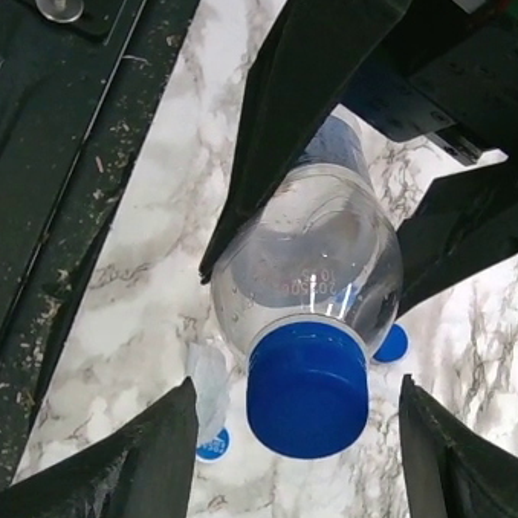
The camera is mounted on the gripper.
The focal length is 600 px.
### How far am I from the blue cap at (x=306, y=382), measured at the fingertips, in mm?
roughly 12mm

